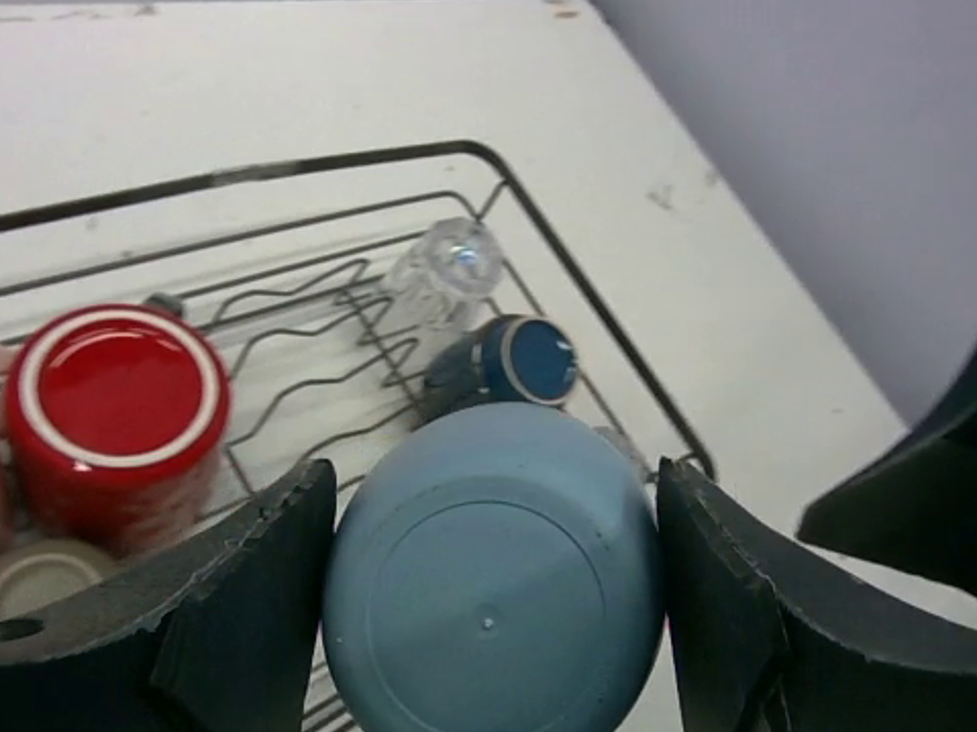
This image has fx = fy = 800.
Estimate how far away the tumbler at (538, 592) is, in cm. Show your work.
Physical size: about 5.4 cm
Edges: (323, 606), (659, 585)
Apparent size = sqrt((659 - 323)^2 + (606 - 585)^2) = 337 px
Distance from the camera = focal length * physical size / apparent size = 800 * 5.4 / 337 = 12.8 cm
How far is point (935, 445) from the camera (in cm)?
27.5
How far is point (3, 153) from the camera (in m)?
0.463
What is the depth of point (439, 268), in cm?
43.7
